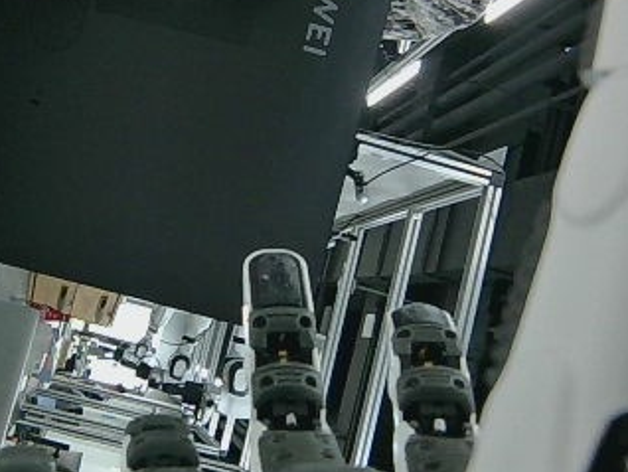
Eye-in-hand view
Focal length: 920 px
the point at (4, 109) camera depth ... 648 millimeters
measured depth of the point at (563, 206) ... 109 millimeters
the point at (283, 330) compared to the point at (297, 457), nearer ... the point at (297, 457)
